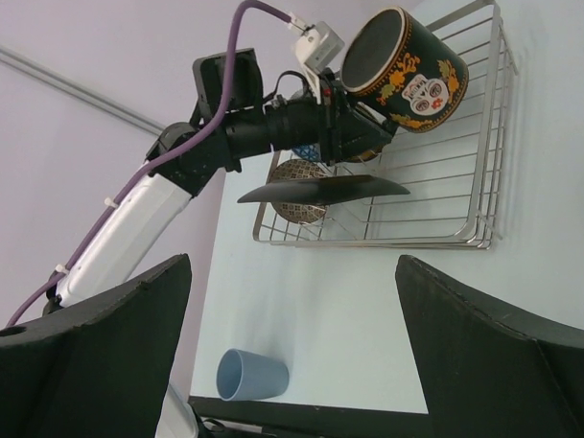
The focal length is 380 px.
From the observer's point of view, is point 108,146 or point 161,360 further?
point 108,146

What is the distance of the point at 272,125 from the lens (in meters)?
0.430

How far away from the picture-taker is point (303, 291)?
68.2cm

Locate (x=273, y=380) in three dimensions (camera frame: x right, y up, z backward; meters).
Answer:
(-0.030, -0.265, -0.613)

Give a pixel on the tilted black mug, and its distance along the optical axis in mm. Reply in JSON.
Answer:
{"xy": [408, 69], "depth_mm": 386}

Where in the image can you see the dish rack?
(469, 193)

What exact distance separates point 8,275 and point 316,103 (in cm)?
74.3

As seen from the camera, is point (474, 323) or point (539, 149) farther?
point (539, 149)

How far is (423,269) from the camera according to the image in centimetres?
12.2

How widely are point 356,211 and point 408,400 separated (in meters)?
0.297

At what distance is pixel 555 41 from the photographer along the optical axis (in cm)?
46.4

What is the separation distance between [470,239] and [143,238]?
0.359 metres

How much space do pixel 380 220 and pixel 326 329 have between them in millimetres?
195

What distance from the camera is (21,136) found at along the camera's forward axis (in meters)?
0.856

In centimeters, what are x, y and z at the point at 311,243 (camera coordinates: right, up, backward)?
(3.4, -4.4, -65.9)

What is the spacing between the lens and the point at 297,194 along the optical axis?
0.464 m

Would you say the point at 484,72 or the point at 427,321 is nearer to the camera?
the point at 427,321

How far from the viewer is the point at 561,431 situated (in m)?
0.062

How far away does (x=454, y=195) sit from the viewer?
1.638ft

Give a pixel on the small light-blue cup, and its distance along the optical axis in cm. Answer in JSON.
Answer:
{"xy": [252, 376], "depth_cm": 57.9}
